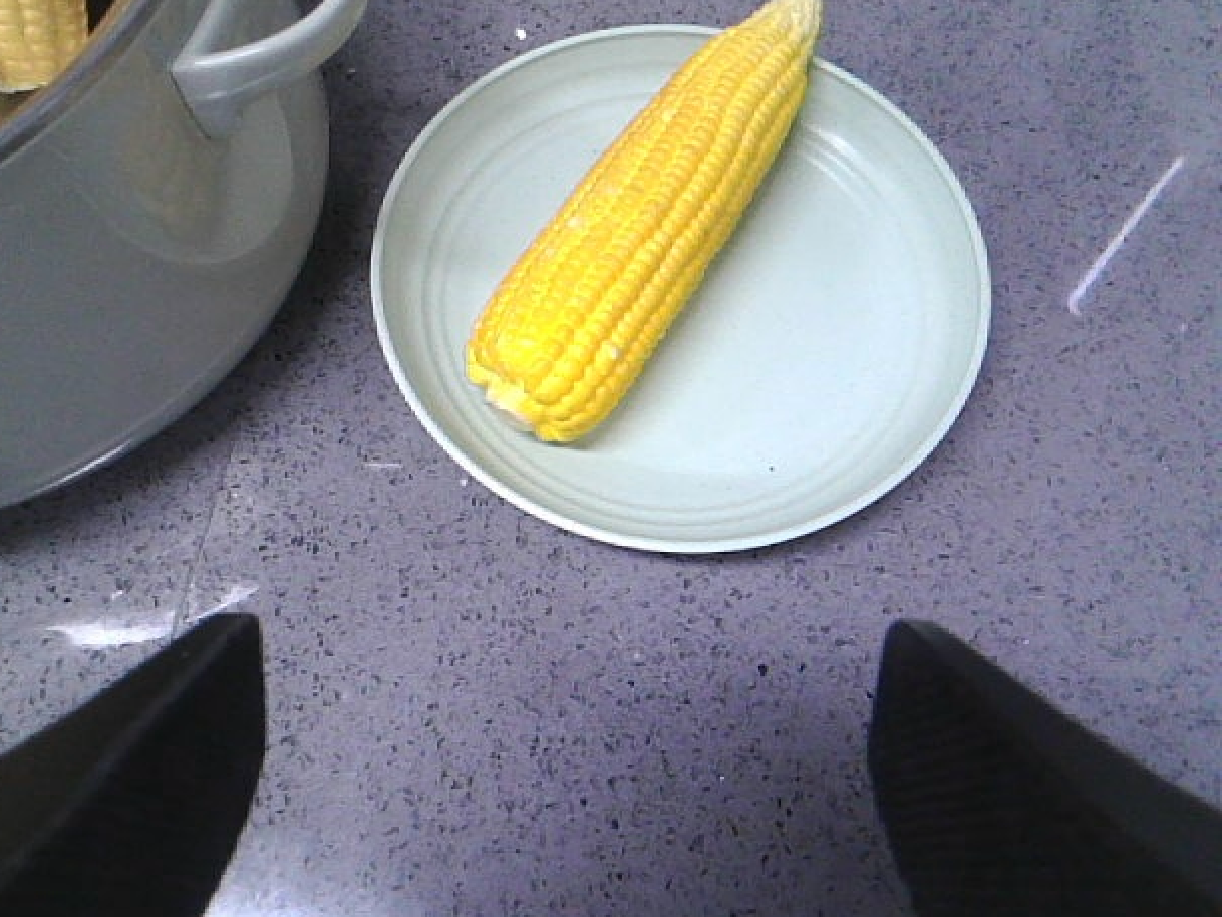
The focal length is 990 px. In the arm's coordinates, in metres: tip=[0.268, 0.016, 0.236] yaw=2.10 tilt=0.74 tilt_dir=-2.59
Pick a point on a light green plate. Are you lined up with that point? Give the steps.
Light green plate: at (817, 364)
Spot straight below the gripper: (577, 772)
Offset right in the picture ~ 0.077 m
Offset up in the picture ~ 0.128 m
Picture right, in the arm's axes = (cos(yaw), sin(yaw)) = (cos(2.10), sin(2.10)) = (-0.505, 0.863)
Picture up, in the arm's axes = (-sin(yaw), cos(yaw)) = (-0.863, -0.505)
Move = offset right * picture right + offset up * picture up = 0.077 * (-0.505, 0.863) + 0.128 * (-0.863, -0.505) = (-0.149, 0.002) m
New position = tip + move = (0.268, 0.016) + (-0.149, 0.002) = (0.119, 0.018) m
Distance to move = sqrt((-0.149)**2 + 0.002**2) = 0.149 m
Lined up (within 0.02 m)? 0.149 >= 0.02, so no
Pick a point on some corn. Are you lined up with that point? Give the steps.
Corn: at (568, 332)
Spot straight below the gripper: (577, 772)
Offset right in the picture ~ -0.004 m
Offset up in the picture ~ 0.117 m
Picture right, in the arm's axes = (cos(yaw), sin(yaw)) = (cos(2.10), sin(2.10)) = (-0.505, 0.863)
Picture up, in the arm's axes = (-sin(yaw), cos(yaw)) = (-0.863, -0.505)
Move = offset right * picture right + offset up * picture up = -0.004 * (-0.505, 0.863) + 0.117 * (-0.863, -0.505) = (-0.099, -0.063) m
New position = tip + move = (0.268, 0.016) + (-0.099, -0.063) = (0.169, -0.047) m
Distance to move = sqrt((-0.099)**2 + (-0.063)**2) = 0.117 m
Lined up (within 0.02 m)? 0.117 >= 0.02, so no
